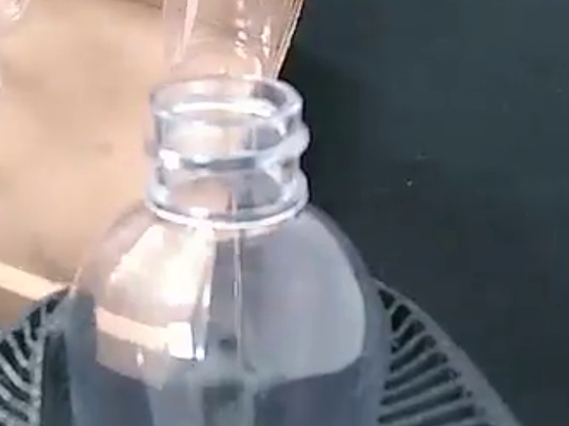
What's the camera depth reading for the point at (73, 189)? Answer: 26.3 cm
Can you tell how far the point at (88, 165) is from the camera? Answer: 26.7 cm
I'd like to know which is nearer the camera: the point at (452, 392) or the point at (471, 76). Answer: the point at (452, 392)
